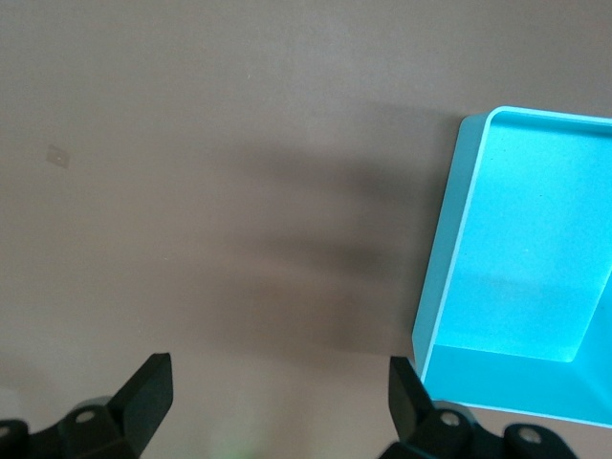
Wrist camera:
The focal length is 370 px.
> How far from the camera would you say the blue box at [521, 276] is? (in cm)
The camera is 46.9 cm from the blue box at [521, 276].
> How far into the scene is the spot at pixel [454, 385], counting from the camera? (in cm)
Roughly 43.7 cm from the viewpoint.
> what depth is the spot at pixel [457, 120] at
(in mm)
Its depth is about 417 mm.
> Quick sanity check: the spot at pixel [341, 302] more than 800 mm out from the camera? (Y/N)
N
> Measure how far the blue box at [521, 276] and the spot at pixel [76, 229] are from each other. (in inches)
That's roughly 23.2 in.
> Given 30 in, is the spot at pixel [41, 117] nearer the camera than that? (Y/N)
Y
